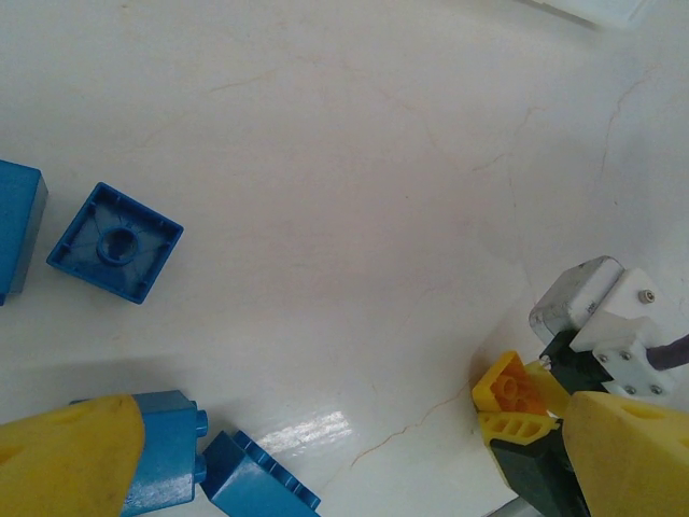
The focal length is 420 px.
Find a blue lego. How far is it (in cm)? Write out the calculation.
Location: (115, 247)
Edge pixels: (93, 283), (138, 202)
Apparent size = sqrt((138 - 93)^2 + (283 - 202)^2) = 93 px
Physical size: about 3.2 cm
Depth = focal length * physical size / apparent size = 420 * 3.2 / 93 = 14.5 cm
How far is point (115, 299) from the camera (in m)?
0.162
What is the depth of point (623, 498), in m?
0.075
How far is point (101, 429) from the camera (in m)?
0.081
